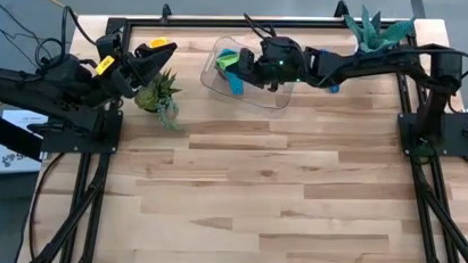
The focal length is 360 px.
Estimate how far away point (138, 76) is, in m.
0.650
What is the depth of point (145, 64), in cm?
66.4
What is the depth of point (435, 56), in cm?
71.7
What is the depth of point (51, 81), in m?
0.628
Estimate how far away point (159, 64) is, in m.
0.667
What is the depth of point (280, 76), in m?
0.868
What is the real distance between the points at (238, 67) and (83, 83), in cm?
33.0
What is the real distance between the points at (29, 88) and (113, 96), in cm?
17.9
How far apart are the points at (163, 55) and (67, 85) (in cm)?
17.7
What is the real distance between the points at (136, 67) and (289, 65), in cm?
33.0
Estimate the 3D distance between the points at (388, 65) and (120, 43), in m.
0.528
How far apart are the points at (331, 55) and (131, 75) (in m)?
0.429
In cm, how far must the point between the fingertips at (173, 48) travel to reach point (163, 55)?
3.3
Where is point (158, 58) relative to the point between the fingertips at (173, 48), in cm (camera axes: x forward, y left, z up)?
-2.7, 2.1, -2.1
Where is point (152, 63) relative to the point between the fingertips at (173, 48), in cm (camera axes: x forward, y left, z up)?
-2.7, 3.4, -2.9
